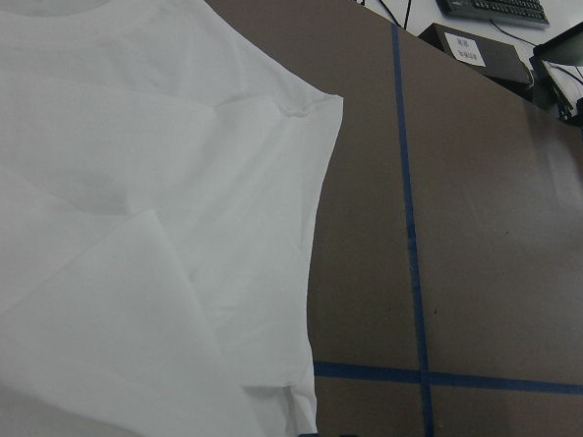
closer one (pixel (422,312), pixel (379,105)) = pixel (422,312)
closer one (pixel (454,70), pixel (500,422)) = pixel (500,422)
closer one (pixel (553,188), pixel (545,321)) = pixel (545,321)
distance camera to pixel (378,172) (mm) = 434
